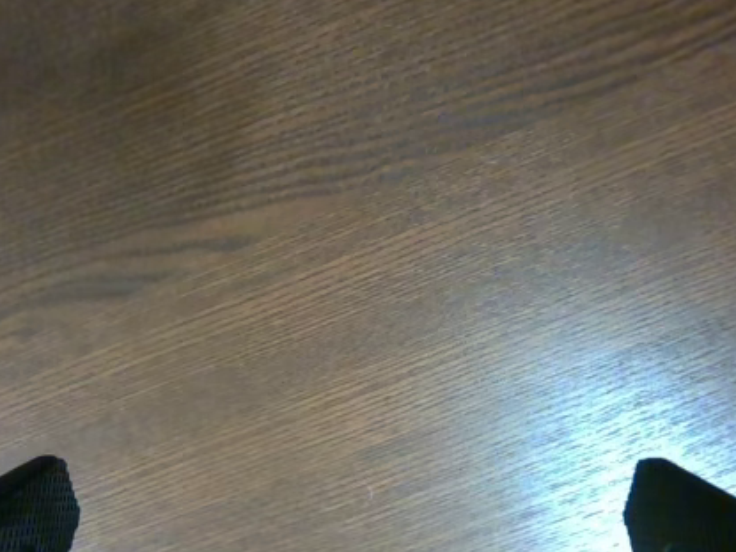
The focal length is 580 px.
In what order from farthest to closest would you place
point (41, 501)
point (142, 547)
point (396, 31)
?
1. point (142, 547)
2. point (396, 31)
3. point (41, 501)

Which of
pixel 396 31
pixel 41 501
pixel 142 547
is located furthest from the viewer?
pixel 142 547

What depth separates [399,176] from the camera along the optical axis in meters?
0.232

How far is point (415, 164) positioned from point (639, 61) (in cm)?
9.7

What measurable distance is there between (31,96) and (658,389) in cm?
28.5

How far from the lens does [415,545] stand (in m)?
0.250

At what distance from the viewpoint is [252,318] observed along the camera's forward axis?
9.33 inches

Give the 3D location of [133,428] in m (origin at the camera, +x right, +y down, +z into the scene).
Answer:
(-0.100, 0.065, 0.241)

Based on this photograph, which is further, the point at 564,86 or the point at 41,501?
the point at 564,86

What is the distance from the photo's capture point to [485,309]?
0.239 metres

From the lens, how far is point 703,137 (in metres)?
0.234

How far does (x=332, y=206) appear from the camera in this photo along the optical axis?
233mm

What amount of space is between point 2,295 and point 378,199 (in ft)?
0.529

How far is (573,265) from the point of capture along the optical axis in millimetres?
238

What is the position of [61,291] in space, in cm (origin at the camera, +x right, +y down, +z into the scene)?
(-12.8, 0.7, 23.4)

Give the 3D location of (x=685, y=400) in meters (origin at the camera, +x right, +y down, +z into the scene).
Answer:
(0.134, 0.052, 0.246)

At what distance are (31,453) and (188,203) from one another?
129mm

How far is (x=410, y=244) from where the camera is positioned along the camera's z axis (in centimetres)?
23.5

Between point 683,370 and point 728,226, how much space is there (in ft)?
0.202

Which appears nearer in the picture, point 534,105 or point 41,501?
point 41,501

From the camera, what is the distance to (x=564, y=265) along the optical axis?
0.780 feet

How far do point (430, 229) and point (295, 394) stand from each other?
8.9 centimetres

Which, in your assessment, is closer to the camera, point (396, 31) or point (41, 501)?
point (41, 501)
